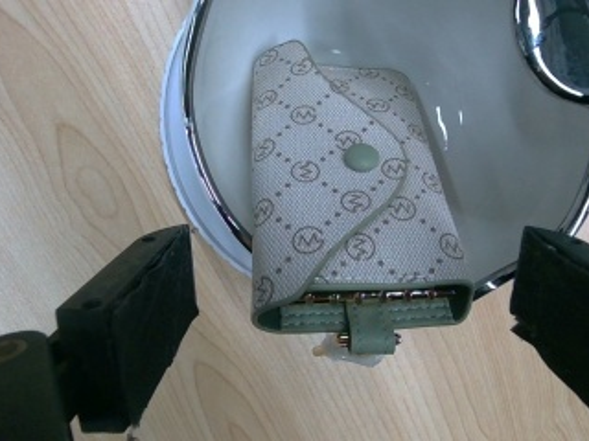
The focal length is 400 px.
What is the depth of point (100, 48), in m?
0.17
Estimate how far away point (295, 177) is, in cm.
11.8
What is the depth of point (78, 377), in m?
0.07
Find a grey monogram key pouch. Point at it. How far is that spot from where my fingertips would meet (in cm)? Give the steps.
Where the fingertips would meet: at (349, 250), depth ≈ 11.2 cm
Grey monogram key pouch: at (359, 274), depth ≈ 10.7 cm
Forward = object depth - fingertip depth = 10.7 - 11.2 = -0.5 cm
Right of the fingertips ≈ 0.2 cm
Down from the fingertips ≈ 0.6 cm
Total distance = sqrt(forward^2 + right^2 + down^2) = sqrt((-0.5)^2 + 0.2^2 + 0.6^2) = 0.8 cm
